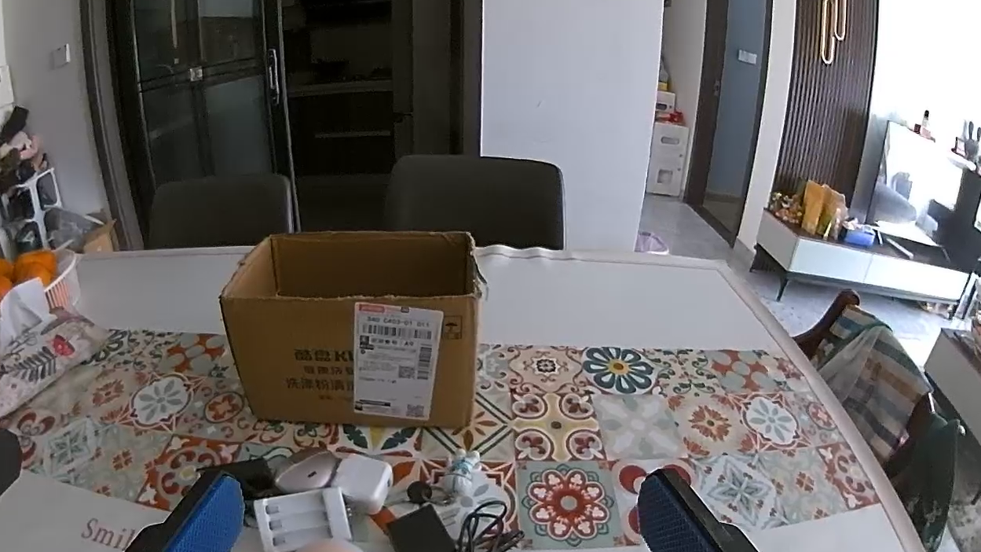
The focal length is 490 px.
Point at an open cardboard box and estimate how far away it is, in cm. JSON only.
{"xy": [353, 335], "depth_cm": 42.5}
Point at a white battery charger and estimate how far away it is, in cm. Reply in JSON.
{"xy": [301, 518], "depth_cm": 37.2}
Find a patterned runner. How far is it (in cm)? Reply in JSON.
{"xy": [668, 414], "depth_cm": 50.2}
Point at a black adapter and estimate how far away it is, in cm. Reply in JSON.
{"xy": [422, 539], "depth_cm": 35.5}
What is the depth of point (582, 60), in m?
1.360
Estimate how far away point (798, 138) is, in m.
2.030
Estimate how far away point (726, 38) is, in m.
2.712
